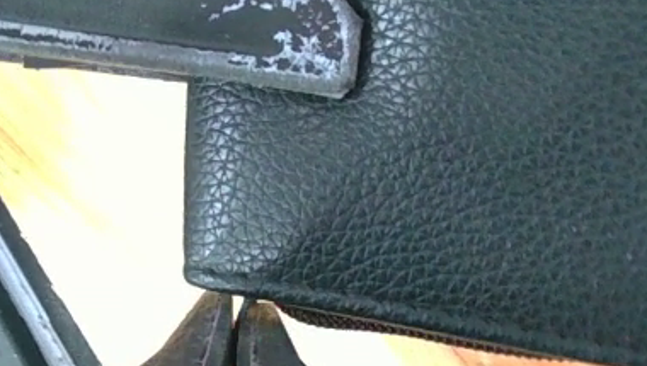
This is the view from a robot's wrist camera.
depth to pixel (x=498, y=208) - 10.9 cm
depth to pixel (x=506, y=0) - 11.0 cm
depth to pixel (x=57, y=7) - 10.7 cm
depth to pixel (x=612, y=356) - 10.3 cm
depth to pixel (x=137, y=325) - 22.4 cm
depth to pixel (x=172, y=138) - 21.3 cm
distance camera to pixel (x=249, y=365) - 10.2 cm
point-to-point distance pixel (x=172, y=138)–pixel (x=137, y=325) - 6.1 cm
